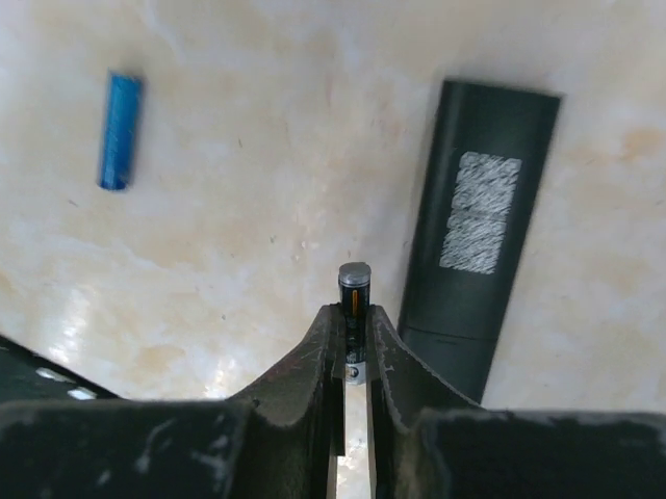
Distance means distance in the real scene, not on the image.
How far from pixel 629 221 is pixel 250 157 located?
143 mm

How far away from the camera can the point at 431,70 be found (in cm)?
15.3

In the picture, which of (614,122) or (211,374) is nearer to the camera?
(614,122)

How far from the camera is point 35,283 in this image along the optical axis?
0.204 metres

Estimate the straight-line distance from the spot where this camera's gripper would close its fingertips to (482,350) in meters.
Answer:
0.056

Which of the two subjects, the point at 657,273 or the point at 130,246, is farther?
the point at 130,246

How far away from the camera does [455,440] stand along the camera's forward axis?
32 mm

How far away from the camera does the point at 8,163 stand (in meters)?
0.188

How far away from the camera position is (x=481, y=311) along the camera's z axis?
0.162 m

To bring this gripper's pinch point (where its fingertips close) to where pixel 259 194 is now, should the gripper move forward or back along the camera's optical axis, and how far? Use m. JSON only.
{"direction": "forward", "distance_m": 0.028}

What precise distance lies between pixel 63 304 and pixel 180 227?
0.225 feet

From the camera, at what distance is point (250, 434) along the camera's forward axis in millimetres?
34

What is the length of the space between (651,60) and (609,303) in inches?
3.48

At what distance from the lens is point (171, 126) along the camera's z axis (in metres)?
0.174

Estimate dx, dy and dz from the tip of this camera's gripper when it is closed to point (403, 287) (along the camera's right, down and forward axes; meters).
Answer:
(0.021, -0.006, 0.030)

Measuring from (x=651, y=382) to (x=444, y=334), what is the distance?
93 mm

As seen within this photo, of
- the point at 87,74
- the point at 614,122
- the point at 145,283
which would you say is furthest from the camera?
the point at 145,283

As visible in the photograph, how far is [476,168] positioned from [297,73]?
0.071 m

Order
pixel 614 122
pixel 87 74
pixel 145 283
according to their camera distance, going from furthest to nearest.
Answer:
pixel 145 283
pixel 87 74
pixel 614 122

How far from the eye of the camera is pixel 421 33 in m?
0.150

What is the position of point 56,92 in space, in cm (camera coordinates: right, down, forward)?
(-10.3, -5.9, 17.6)

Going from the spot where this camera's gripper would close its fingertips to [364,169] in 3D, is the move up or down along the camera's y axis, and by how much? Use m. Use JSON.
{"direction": "up", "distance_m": 0.051}

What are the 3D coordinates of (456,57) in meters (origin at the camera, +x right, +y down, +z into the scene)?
(0.042, -0.066, 0.151)

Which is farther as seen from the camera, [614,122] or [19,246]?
[19,246]

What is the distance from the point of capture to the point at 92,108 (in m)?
0.176

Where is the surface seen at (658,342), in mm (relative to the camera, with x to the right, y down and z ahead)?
(131, 38, 170)

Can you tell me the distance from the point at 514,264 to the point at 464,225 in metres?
0.024
